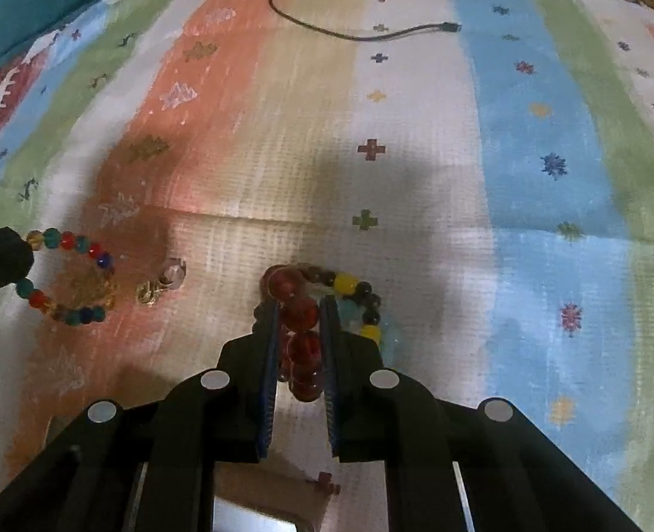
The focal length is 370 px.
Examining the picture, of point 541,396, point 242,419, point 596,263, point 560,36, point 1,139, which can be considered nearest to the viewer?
point 242,419

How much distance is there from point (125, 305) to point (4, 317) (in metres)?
0.14

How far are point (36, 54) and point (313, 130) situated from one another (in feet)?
1.80

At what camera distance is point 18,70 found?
387mm

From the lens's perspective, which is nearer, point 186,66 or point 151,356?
point 151,356

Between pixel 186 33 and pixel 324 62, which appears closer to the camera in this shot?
pixel 324 62

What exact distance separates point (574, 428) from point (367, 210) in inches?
7.79

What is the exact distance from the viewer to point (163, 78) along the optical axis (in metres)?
0.32

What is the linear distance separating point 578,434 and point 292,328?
0.19 m

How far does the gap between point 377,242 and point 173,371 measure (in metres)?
0.15

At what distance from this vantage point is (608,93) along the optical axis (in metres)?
0.26

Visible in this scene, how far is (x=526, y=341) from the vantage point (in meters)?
0.20

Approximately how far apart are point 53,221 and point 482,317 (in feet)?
1.14

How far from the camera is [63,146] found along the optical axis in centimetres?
29.5

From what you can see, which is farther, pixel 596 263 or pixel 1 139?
pixel 1 139

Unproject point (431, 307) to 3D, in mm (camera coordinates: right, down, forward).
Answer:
(61, 25, 209)

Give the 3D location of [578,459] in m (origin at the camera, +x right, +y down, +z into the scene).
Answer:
(0.153, 0.123, 0.163)

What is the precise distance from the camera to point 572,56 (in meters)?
0.28

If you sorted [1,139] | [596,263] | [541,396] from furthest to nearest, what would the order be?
1. [1,139]
2. [596,263]
3. [541,396]

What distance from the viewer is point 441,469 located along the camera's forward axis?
56 millimetres

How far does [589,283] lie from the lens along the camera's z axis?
19.9 centimetres

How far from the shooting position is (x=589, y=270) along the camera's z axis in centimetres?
20.1

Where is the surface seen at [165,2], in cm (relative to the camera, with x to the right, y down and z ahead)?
(-22.7, -36.7, 38.4)
